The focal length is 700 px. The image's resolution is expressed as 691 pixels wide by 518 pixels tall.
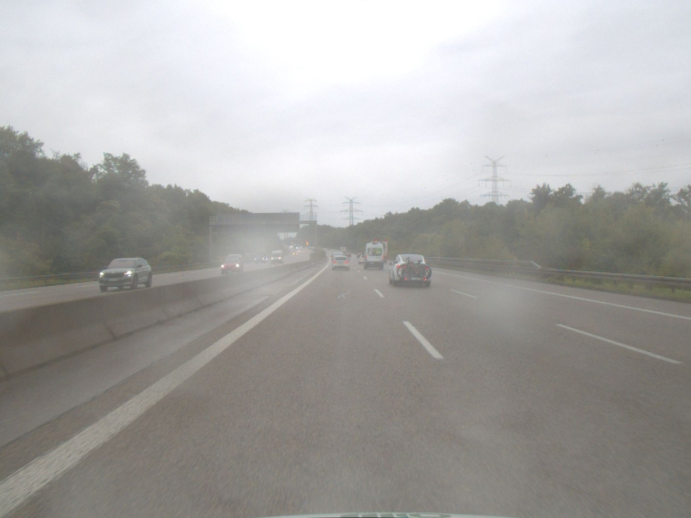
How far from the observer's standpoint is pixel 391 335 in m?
13.6

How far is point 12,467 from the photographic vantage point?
5.19 m

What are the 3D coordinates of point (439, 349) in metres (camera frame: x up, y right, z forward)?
(-1.42, 1.53, 11.39)

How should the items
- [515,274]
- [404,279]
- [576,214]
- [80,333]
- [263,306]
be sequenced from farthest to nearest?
1. [576,214]
2. [515,274]
3. [404,279]
4. [263,306]
5. [80,333]

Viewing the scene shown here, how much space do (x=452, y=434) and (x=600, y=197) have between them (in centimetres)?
5850

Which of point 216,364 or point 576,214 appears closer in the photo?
point 216,364

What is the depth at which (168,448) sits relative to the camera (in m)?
5.76

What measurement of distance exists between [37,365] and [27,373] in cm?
31

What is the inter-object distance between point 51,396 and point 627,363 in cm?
767

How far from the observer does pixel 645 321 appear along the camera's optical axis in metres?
16.3

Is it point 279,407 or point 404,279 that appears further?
point 404,279

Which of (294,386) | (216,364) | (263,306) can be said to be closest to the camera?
(294,386)

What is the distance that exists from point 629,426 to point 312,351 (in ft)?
18.7

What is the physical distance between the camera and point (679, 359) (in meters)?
10.5

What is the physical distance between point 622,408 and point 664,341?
20.4 ft

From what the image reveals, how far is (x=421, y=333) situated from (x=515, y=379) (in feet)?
17.3

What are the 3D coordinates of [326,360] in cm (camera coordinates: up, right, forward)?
(-141, -27, 1014)

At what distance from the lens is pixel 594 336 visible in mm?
13375

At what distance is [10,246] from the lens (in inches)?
2338

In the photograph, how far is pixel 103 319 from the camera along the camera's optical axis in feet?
41.3

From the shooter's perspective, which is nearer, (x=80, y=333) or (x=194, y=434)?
(x=194, y=434)

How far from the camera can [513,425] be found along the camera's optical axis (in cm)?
628

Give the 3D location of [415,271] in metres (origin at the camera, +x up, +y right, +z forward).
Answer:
(-0.58, 3.36, 33.44)
